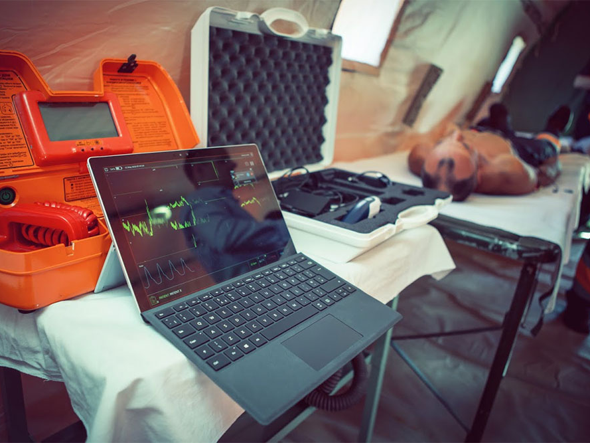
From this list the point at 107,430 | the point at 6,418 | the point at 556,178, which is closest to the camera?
the point at 107,430

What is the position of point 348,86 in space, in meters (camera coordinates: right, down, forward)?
(0.22, -0.56, 1.58)

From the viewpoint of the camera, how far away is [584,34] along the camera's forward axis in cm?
331

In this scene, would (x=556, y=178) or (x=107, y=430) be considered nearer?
(x=107, y=430)

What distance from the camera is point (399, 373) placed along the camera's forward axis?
5.05 feet

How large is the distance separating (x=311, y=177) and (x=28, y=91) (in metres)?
0.68

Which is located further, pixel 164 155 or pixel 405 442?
pixel 405 442

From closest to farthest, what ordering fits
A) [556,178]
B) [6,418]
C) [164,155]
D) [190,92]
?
[164,155] → [6,418] → [190,92] → [556,178]

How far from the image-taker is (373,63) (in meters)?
1.65

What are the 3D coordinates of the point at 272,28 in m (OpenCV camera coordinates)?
(-0.06, -0.50, 0.98)

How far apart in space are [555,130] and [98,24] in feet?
9.77

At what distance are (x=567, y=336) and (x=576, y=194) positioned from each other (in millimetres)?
694

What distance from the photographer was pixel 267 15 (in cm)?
93

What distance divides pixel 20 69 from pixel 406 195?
2.90ft

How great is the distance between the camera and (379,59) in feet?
5.43

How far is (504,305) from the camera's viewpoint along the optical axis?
2.09m

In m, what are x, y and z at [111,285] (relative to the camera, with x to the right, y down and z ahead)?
(-0.29, 0.10, 0.59)

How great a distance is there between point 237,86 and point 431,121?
1.88 m

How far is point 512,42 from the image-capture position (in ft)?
9.25

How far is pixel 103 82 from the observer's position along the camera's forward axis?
2.48ft

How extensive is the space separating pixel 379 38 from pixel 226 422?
1588 mm

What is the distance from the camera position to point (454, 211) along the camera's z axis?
1.26 m

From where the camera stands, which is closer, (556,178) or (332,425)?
(332,425)
